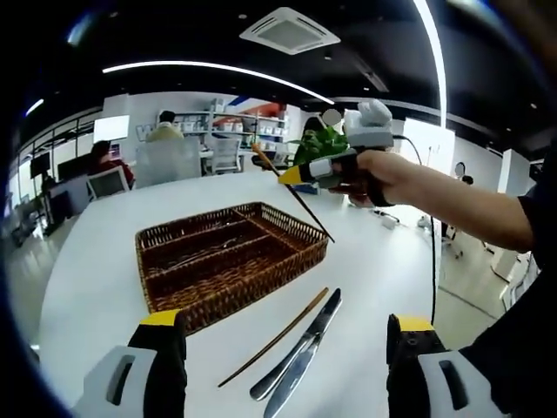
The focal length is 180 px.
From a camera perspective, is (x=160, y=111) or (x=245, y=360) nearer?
(x=245, y=360)

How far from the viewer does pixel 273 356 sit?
18.0 cm

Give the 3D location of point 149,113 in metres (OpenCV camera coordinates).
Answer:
(-3.138, -2.513, 2.646)

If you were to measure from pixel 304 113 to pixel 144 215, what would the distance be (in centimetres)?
599.0

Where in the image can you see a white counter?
(87, 287)

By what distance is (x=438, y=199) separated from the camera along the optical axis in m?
0.166

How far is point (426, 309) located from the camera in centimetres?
24.8

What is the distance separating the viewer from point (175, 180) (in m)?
0.951

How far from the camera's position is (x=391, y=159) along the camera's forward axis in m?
0.194

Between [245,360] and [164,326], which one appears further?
[245,360]

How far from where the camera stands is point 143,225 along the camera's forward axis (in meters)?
0.403

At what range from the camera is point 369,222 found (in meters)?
0.601

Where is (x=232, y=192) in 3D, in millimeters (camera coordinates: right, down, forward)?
(-236, -141, 745)

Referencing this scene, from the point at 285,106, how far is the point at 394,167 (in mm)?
5698

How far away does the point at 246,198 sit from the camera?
0.679 m

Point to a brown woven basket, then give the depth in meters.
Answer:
(228,261), 0.302 meters

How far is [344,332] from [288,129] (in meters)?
5.767

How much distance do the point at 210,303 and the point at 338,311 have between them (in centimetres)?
18.8

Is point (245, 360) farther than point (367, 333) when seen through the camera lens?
No
